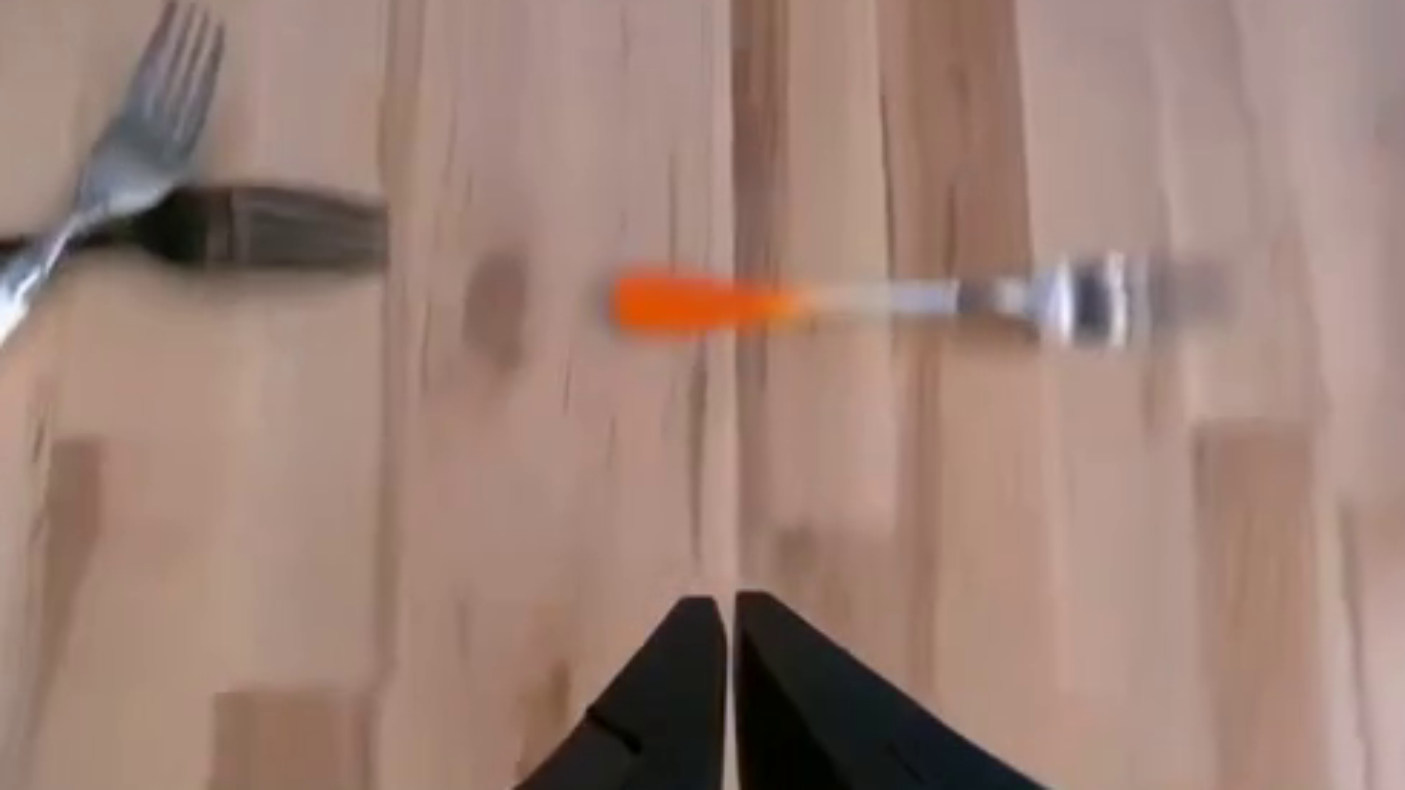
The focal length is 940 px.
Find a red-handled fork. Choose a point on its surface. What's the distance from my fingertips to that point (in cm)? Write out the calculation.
Where the fingertips would meet: pixel (728, 633), depth ≈ 10.9 cm
Red-handled fork: pixel (880, 303), depth ≈ 26.5 cm
Forward = object depth - fingertip depth = 26.5 - 10.9 = 15.6 cm
Right of the fingertips ≈ 5.8 cm
Down from the fingertips ≈ -6.7 cm
Straight-line distance = √(forward² + right² + down²) = √(15.6² + 5.8² + (-6.7)²) = 17.9 cm
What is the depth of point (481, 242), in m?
0.255
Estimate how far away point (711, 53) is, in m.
0.271
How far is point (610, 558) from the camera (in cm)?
24.6
